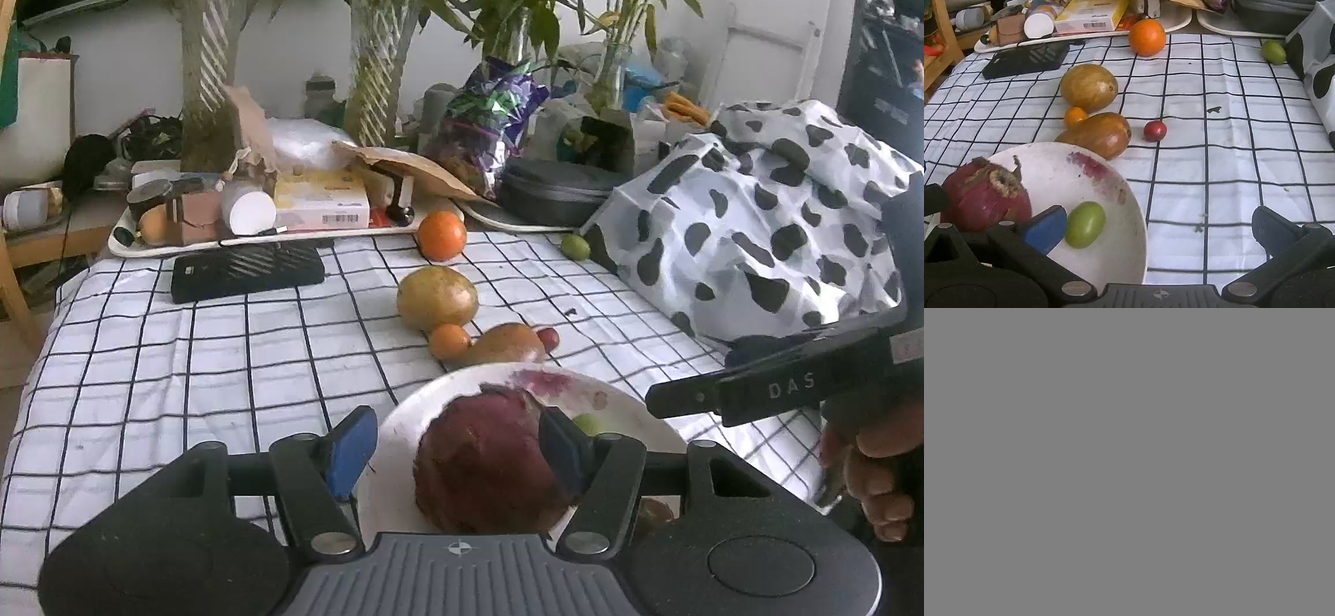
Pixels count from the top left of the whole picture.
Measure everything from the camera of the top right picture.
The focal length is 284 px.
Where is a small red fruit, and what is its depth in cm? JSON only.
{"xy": [1155, 131], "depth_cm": 26.6}
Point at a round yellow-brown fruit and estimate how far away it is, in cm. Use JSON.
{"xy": [1089, 88], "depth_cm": 28.1}
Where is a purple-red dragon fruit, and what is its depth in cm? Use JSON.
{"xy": [986, 201], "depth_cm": 16.0}
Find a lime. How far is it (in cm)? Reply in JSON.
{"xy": [1273, 51], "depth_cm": 34.4}
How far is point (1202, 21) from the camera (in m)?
0.42
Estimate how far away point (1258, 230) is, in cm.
11.7
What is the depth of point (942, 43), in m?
0.68
